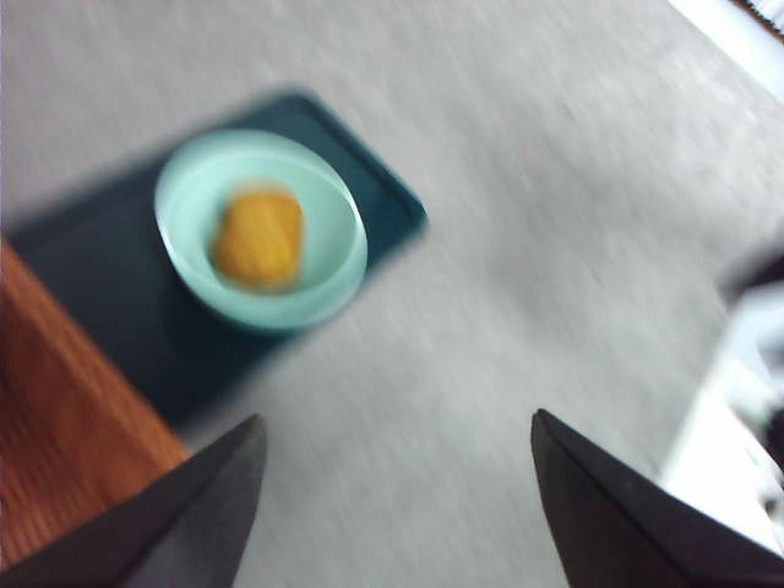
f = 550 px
L/R of the tray at pixel x=381, y=197 w.r.t. gripper ... left
the tray at pixel x=381, y=197 forward distance from tips along the tool axis (inches) ... 13.7
the bowl at pixel x=185, y=245 forward distance from tips along the tool axis (inches) ... 9.1
L/R of the bowl at pixel x=185, y=245 w.r.t. gripper ... left
